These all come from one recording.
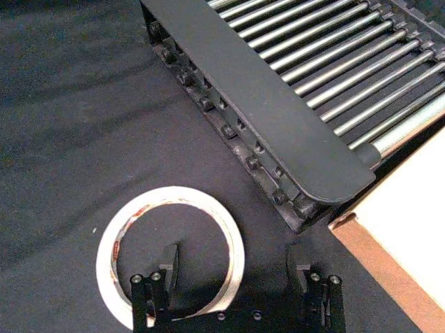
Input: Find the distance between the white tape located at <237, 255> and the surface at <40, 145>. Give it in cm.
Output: Estimated: 17.7 centimetres.
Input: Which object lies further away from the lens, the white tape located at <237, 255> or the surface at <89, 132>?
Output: The surface at <89, 132>, by depth.
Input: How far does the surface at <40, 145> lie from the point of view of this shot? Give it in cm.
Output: The camera is 22.0 centimetres from the surface at <40, 145>.
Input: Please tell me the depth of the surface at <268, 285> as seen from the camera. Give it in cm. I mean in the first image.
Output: Its depth is about 17.4 centimetres.
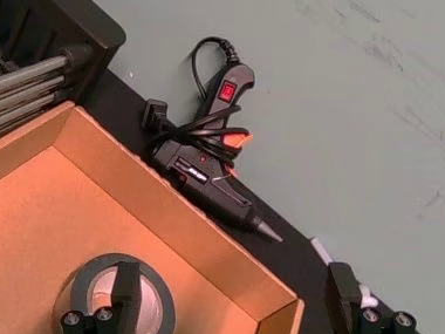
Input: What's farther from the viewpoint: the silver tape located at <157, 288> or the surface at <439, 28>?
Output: It would be the surface at <439, 28>.
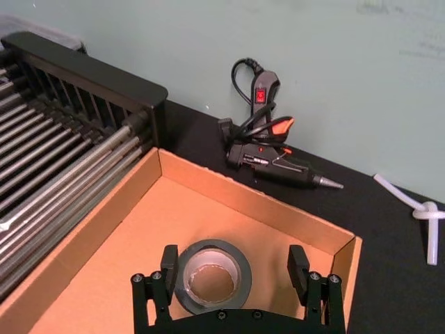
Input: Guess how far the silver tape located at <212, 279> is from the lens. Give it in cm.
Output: Maybe 22.9 centimetres.
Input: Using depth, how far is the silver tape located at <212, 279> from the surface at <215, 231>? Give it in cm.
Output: That's roughly 4.5 centimetres.
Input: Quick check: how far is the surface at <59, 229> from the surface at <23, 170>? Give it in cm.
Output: I'd say 11.9 centimetres.
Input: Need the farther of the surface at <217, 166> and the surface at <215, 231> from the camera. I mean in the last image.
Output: Farther: the surface at <217, 166>
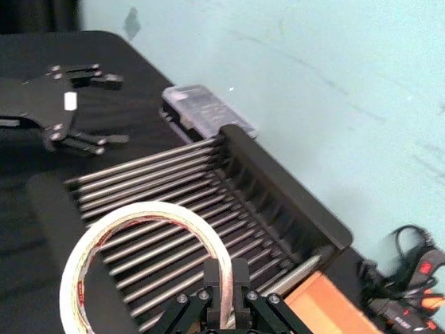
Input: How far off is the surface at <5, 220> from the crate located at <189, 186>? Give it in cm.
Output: Roughly 22.0 centimetres in a straight line.
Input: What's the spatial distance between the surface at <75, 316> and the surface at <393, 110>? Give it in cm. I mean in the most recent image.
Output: Estimated: 36.0 centimetres.
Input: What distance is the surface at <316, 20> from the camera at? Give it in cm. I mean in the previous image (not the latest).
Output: Estimated at 22.9 centimetres.
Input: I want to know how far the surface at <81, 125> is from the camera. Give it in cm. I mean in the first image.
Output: Maybe 22.9 centimetres.
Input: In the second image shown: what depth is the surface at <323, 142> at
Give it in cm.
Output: Approximately 37.0 centimetres.
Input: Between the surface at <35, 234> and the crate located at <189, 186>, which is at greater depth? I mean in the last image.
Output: It would be the crate located at <189, 186>.
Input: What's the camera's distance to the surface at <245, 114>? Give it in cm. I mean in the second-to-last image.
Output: About 33.6 centimetres from the camera.
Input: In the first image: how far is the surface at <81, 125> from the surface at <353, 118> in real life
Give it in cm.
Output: That's roughly 22.0 centimetres.
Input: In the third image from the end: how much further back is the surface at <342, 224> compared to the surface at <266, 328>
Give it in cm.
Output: Depth difference is 9.1 centimetres.
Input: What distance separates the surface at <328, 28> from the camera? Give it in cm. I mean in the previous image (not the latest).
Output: 22.9 centimetres, roughly.
